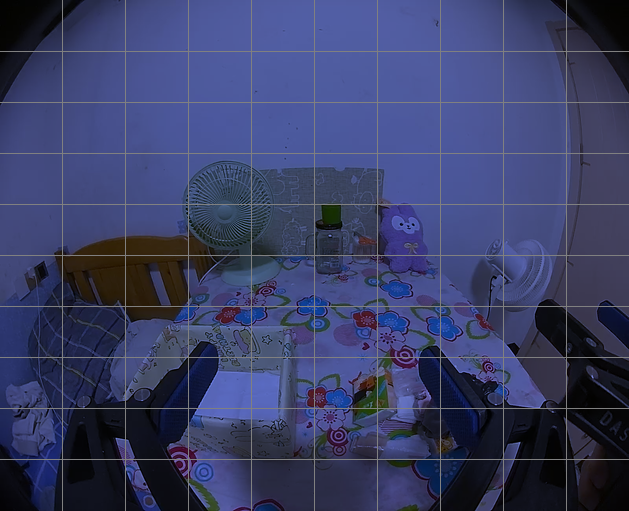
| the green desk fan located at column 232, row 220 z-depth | 19.8 inches |
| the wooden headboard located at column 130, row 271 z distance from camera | 29.2 inches |
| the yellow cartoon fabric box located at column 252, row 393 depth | 12.4 inches |
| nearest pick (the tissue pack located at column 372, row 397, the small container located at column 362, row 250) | the tissue pack |
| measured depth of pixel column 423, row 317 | 18.8 inches |
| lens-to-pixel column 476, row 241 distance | 31.3 inches |
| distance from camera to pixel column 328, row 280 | 25.1 inches |
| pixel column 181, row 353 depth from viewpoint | 12.7 inches |
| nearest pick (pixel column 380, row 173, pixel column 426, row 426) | pixel column 426, row 426 |
